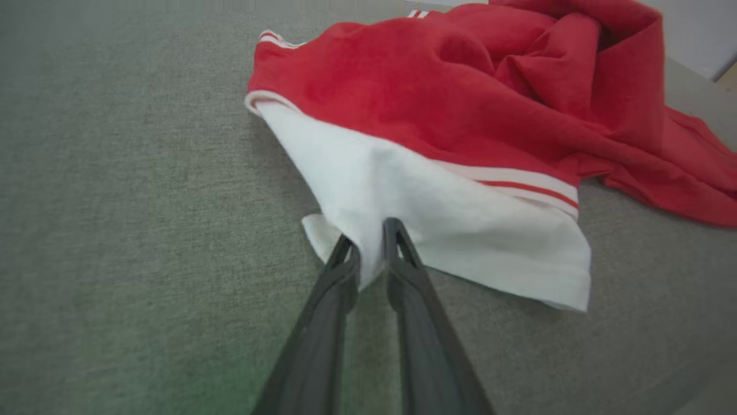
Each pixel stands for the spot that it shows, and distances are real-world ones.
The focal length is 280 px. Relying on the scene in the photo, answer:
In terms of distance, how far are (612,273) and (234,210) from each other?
0.177m

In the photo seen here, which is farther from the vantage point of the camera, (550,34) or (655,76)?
(550,34)

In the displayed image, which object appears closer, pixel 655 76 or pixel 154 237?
pixel 154 237

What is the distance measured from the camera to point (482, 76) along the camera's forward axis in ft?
0.432

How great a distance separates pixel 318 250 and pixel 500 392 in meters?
0.082

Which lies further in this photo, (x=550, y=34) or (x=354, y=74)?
(x=550, y=34)

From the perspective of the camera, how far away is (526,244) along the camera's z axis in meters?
0.112

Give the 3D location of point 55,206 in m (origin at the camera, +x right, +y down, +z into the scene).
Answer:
(-0.115, 0.002, 0.098)

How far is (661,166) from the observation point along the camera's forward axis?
14.9 centimetres

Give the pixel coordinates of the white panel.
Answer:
(438,218)

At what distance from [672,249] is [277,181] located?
0.217 m

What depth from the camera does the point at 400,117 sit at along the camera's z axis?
13.7cm

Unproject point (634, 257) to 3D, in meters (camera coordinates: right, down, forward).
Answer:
(0.141, 0.030, 0.140)

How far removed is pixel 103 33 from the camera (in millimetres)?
169

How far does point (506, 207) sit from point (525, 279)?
30mm

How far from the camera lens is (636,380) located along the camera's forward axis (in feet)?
0.370

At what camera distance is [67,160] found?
4.29 inches

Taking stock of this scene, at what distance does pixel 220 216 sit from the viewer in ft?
0.350
